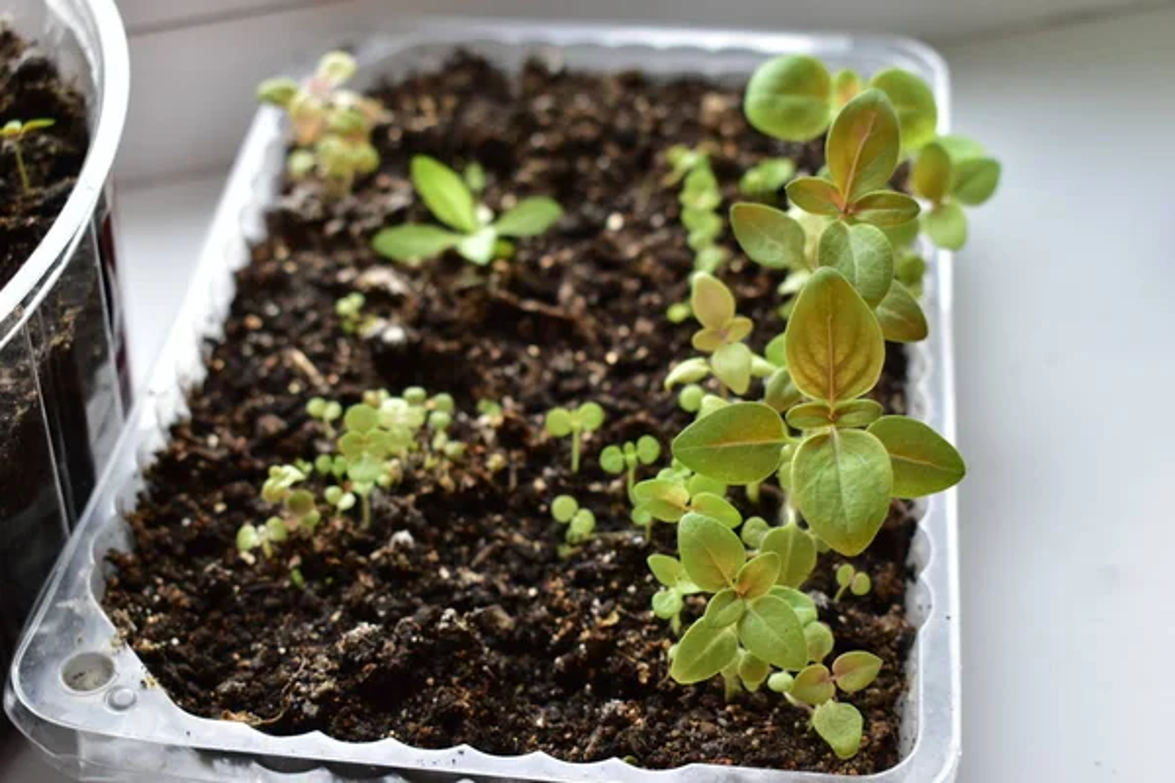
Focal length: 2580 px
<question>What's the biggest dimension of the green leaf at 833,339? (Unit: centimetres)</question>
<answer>around 1.7 cm</answer>
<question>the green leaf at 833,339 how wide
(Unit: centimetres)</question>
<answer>About 1.2 cm, judging by the image.</answer>
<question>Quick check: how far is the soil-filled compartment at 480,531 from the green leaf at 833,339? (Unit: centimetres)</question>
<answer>7.6 cm</answer>
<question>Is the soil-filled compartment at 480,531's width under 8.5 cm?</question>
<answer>No.</answer>
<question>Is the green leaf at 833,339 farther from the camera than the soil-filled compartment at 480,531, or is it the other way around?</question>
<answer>The soil-filled compartment lies farther out.</answer>
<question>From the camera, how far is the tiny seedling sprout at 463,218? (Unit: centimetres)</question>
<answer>Around 43.0 cm.</answer>
